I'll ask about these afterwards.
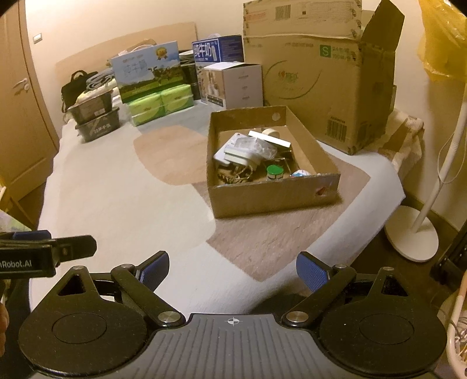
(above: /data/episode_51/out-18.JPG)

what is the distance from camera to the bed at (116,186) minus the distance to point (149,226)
around 0.103 m
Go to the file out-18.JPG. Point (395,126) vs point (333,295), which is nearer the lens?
point (333,295)
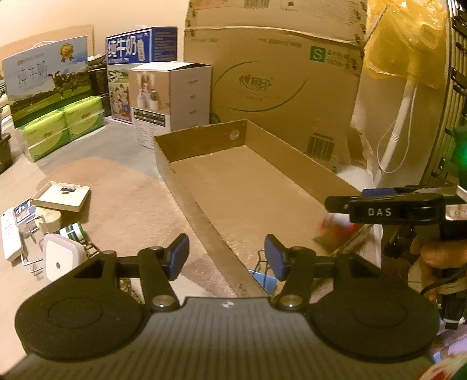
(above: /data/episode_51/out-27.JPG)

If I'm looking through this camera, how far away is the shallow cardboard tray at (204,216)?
around 0.226 m
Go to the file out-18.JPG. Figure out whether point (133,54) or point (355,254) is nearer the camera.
point (355,254)
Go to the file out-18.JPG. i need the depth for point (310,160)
around 0.447 m
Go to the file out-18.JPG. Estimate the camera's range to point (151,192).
around 0.433 m
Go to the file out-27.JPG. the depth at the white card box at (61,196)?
around 0.282 m
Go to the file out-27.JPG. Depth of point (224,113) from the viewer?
around 0.488 m
